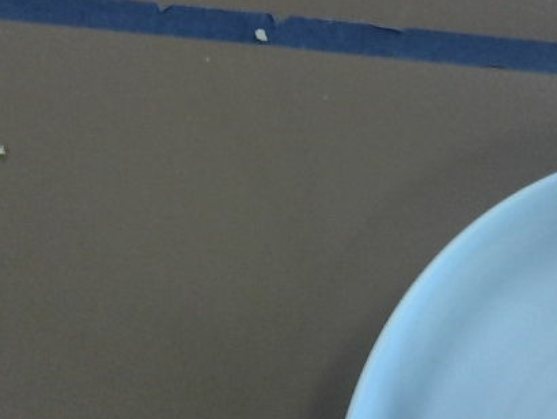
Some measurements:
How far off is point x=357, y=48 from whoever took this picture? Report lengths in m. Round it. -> 0.19
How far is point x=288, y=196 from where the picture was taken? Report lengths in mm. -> 179
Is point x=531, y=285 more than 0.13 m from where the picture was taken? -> yes
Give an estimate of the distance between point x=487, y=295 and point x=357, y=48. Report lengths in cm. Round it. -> 8
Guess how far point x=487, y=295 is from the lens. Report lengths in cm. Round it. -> 16
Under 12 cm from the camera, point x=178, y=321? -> no
